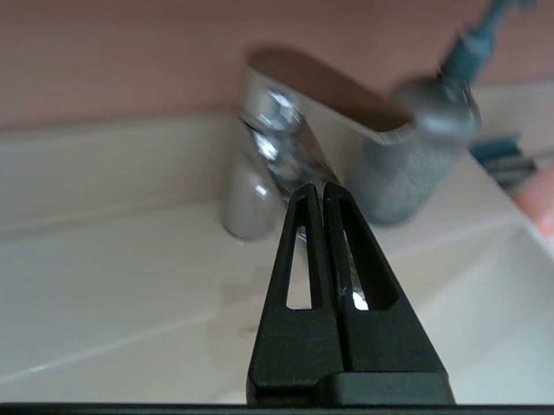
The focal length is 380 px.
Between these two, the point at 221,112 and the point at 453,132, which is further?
the point at 221,112

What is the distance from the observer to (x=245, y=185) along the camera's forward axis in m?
0.28

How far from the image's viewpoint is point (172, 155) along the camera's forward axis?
1.094 ft

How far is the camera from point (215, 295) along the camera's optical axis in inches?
12.39

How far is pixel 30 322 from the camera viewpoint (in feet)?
0.92

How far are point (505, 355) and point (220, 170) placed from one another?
0.35 meters

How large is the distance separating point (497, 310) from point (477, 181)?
0.14 m

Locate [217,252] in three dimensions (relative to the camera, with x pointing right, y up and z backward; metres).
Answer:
(-0.054, -0.041, -0.341)

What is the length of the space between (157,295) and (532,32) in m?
0.47

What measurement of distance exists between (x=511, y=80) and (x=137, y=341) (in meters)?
0.47

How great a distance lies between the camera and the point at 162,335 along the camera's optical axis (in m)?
0.30

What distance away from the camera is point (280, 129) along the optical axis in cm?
22.0

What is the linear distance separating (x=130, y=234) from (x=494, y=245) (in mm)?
374

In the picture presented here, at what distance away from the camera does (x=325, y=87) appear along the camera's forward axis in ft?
0.63

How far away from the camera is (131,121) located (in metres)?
0.30

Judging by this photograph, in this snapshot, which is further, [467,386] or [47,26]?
[467,386]

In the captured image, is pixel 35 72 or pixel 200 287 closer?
pixel 35 72

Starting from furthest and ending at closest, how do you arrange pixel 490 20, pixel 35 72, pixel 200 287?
pixel 200 287, pixel 35 72, pixel 490 20

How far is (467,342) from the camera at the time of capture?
38.6 centimetres

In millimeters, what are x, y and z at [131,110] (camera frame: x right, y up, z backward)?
(-115, 77, -299)

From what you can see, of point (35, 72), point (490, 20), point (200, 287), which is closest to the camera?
point (490, 20)

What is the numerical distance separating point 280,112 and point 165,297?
18.6 centimetres

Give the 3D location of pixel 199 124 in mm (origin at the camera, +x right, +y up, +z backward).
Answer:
(-67, 72, -324)
